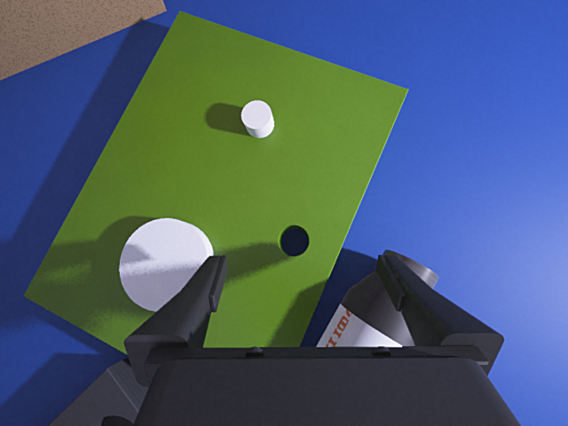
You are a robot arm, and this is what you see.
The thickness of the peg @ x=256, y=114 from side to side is 2 centimeters.
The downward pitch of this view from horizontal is 79 deg.
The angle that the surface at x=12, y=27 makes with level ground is 90 deg.
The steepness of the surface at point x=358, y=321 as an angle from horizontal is 39 deg.
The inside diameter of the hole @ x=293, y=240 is 2 centimeters.
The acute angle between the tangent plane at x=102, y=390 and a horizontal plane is 0 deg.
